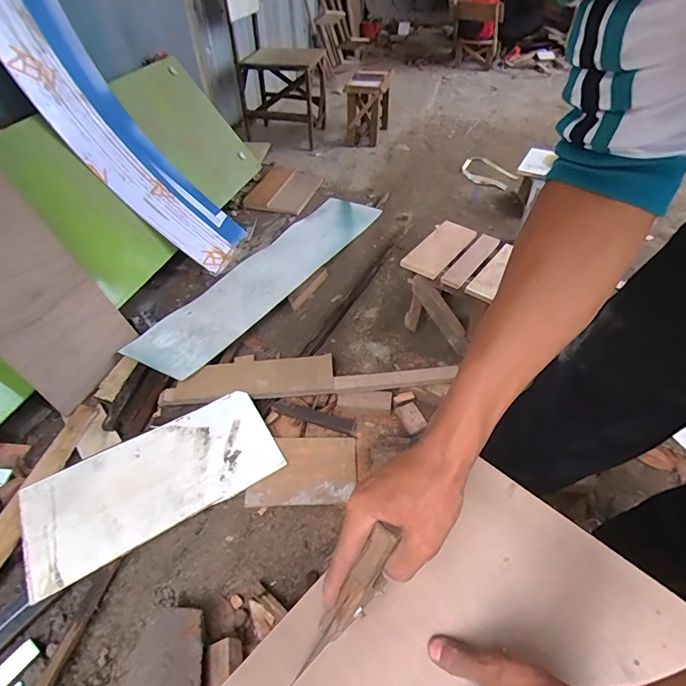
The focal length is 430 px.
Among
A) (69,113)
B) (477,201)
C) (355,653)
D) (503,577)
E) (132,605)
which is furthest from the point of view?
(477,201)

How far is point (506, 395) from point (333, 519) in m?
0.789

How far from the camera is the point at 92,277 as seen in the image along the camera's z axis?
128.8 centimetres

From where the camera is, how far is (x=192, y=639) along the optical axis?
77.6cm

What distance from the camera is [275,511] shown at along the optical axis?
1.016 m

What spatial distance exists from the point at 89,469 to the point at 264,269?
88.0 centimetres

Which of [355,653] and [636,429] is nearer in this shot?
[355,653]

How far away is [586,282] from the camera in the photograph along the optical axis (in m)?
0.307

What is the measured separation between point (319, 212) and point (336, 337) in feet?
2.780

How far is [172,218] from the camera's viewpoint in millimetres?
1605

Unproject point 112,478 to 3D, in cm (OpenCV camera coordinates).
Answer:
(-53.2, 31.3, 100.4)

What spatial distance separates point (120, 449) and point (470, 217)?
169.3 cm

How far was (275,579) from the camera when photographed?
919 millimetres

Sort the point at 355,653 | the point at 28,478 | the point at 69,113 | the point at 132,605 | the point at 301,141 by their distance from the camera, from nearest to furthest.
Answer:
1. the point at 355,653
2. the point at 132,605
3. the point at 28,478
4. the point at 69,113
5. the point at 301,141

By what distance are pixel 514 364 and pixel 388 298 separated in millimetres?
1239

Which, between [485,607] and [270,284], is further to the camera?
[270,284]

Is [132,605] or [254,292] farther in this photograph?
[254,292]

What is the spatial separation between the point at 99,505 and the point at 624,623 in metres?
0.973

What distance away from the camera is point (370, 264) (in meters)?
1.690

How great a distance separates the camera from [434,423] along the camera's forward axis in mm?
346

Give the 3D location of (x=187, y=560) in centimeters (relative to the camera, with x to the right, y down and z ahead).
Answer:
(-34.0, 47.5, 95.0)

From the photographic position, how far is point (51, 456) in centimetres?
106.4

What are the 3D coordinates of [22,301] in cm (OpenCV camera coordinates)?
(-78.6, -10.1, 106.5)
